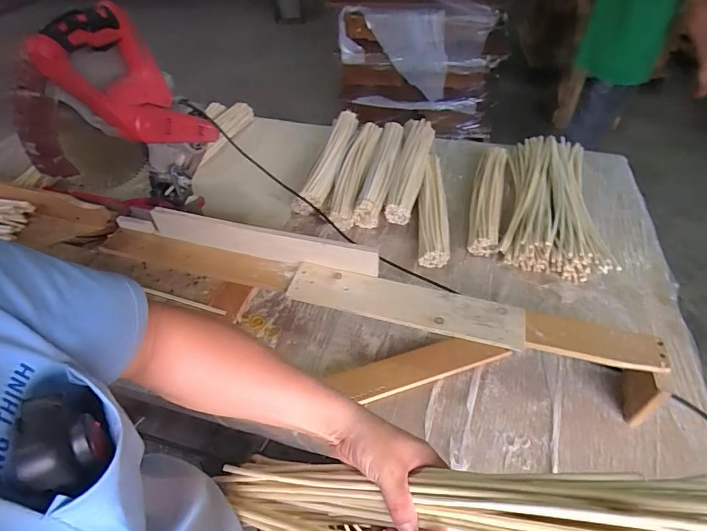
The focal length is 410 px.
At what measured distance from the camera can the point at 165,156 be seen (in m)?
0.847

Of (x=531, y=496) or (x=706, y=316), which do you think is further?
(x=706, y=316)

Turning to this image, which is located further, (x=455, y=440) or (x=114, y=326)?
(x=455, y=440)

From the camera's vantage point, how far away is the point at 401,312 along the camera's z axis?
0.628 meters

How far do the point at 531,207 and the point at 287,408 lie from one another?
0.756 m

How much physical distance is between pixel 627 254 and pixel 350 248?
648 mm

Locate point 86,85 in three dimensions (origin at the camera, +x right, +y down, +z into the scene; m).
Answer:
(-0.367, -0.247, 0.564)

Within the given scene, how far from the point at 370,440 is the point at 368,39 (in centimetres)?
216.1

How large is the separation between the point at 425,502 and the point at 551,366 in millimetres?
422

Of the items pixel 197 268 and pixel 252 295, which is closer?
pixel 197 268

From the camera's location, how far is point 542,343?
59.5cm

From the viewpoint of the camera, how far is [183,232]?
0.753 meters

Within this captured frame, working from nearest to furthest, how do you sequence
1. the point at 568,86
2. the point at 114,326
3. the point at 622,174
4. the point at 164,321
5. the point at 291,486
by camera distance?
1. the point at 114,326
2. the point at 164,321
3. the point at 291,486
4. the point at 622,174
5. the point at 568,86

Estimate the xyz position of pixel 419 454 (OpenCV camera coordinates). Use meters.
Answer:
(0.067, 0.191, 0.415)

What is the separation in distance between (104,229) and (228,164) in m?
0.392

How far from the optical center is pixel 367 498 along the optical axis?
0.413 m

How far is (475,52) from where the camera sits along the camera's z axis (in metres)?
2.095

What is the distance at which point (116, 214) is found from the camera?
80.2 centimetres

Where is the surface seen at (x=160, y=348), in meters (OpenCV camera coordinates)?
(-0.183, 0.079, 0.388)

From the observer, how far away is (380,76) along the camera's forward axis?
229.5cm

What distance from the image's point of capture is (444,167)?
116.0 centimetres

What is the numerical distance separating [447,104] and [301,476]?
7.396 feet

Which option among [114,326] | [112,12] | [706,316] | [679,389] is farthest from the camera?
[706,316]
